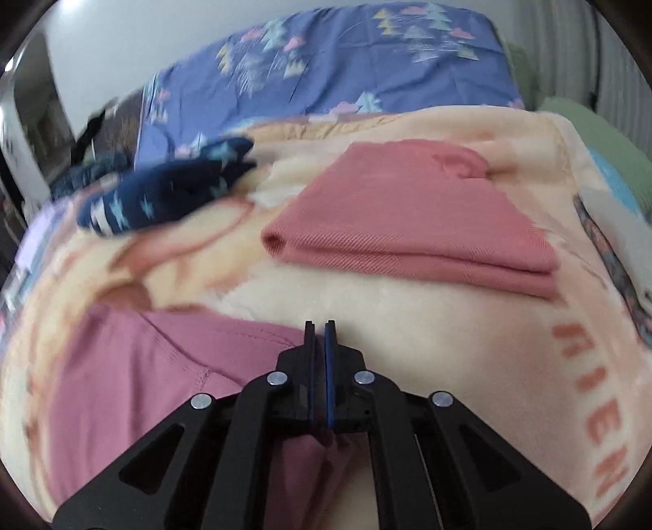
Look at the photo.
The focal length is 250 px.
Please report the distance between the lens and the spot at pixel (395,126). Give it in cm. 37.4 centimeters
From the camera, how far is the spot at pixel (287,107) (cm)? 70.1 centimeters
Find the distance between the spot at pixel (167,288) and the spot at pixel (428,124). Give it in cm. 42.5 centimeters
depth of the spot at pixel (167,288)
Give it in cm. 17.3 centimeters
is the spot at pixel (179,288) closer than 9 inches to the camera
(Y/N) Y
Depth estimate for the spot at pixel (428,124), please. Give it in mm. 338 millimeters
